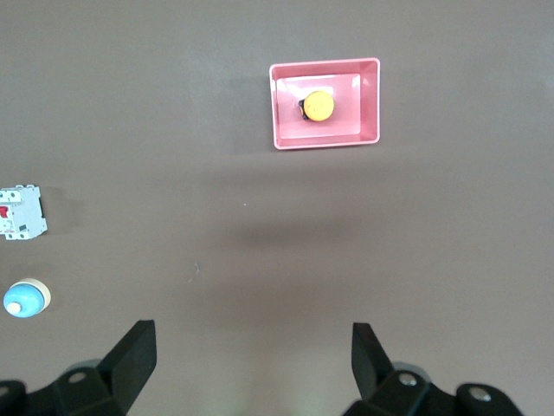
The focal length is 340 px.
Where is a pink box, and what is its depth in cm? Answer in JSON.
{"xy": [351, 80], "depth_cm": 50.1}
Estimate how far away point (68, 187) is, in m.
0.54
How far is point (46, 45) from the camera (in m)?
0.48
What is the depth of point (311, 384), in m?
0.64
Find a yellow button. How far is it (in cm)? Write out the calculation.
Position in the image: (318, 103)
Edge pixels: (303, 106), (333, 106)
Size in pixels = 333 - 303 = 30 px
Real size ≈ 3.9 cm
Depth = focal length * real size / size in pixels = 340 * 3.9 / 30 = 44.2 cm
